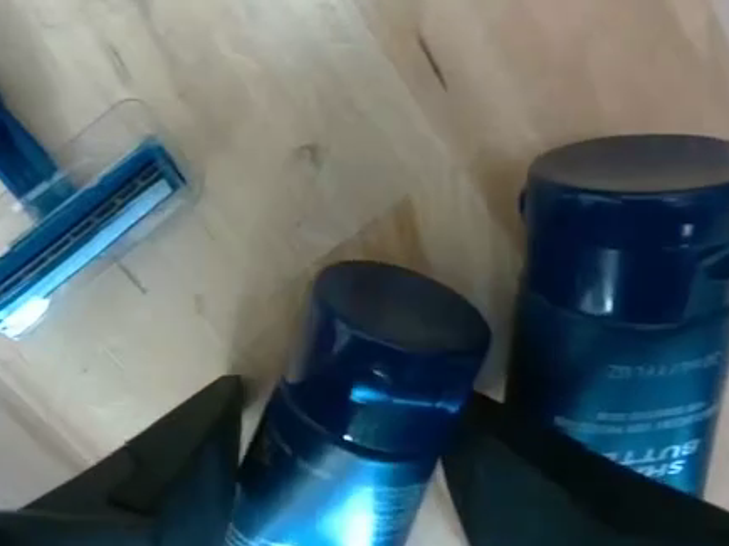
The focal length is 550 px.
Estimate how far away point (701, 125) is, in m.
0.085
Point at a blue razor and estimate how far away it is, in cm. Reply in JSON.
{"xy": [51, 251], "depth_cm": 7.9}
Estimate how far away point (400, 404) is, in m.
0.075
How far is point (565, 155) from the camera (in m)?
0.081
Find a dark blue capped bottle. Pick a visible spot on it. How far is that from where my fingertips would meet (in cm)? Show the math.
Where the fingertips would meet: pixel (340, 400), depth ~ 11.0 cm
Dark blue capped bottle: pixel (395, 360), depth ~ 7.3 cm
Ahead = object depth - fingertip depth = 7.3 - 11.0 = -3.7 cm
Right of the fingertips ~ 0.4 cm
Down from the fingertips ~ -1.2 cm
Total distance = sqrt(ahead**2 + right**2 + down**2) = sqrt((-3.7)**2 + 0.4**2 + (-1.2)**2) = 3.9 cm
